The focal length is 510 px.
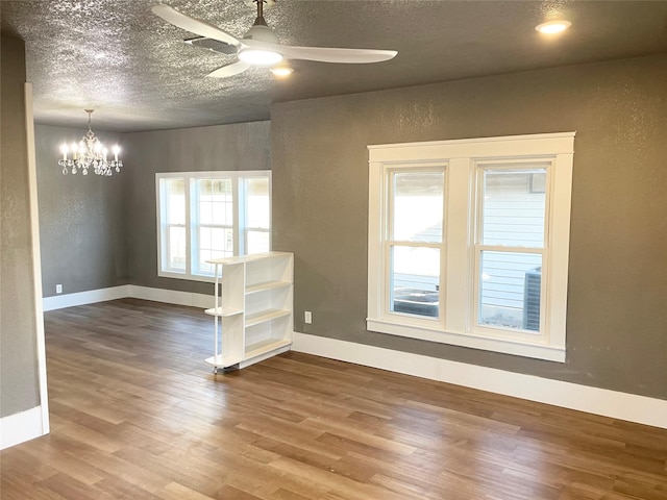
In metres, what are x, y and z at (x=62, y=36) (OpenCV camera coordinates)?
(-1.67, -1.31, 3.14)

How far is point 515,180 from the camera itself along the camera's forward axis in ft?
13.5

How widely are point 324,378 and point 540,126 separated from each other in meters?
2.77

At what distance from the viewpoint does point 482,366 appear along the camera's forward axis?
4309mm

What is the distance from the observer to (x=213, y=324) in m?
6.53

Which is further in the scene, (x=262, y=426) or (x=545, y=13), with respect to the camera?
(x=262, y=426)

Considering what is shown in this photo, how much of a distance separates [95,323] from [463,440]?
5.08 m

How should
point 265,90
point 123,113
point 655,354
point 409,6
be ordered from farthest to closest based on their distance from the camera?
point 123,113 > point 265,90 > point 655,354 > point 409,6

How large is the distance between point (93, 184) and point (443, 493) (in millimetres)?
6972

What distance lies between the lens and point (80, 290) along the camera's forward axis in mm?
7707

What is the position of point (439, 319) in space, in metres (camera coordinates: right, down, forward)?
(0.95, 0.62, 4.56)

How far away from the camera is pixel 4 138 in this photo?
3.14 meters

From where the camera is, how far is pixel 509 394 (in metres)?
4.18

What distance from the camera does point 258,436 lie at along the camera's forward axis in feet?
11.3

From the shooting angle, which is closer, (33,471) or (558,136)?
(33,471)

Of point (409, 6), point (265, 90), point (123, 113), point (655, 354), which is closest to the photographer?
point (409, 6)

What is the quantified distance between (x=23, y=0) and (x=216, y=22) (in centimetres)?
95

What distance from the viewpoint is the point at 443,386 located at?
4.38 m

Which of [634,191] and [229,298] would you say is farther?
[229,298]

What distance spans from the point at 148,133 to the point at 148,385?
4.78 metres

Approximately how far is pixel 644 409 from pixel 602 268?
1047mm

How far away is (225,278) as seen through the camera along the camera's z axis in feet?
15.8

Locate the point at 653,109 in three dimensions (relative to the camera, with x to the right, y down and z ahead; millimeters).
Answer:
(2213, -968, 3514)
